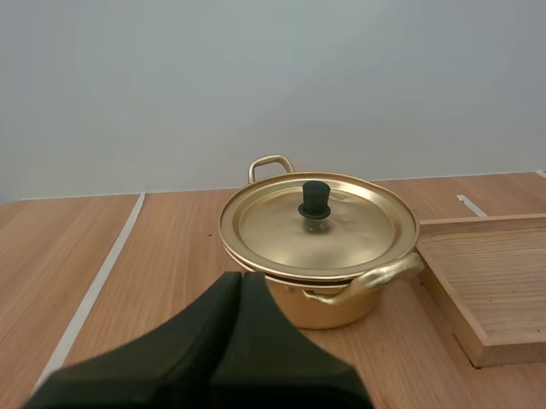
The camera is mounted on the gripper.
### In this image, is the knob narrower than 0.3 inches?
No.

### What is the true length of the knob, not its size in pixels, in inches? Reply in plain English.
close to 1.3 inches

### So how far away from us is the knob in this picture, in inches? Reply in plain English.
Its depth is about 10.9 inches.

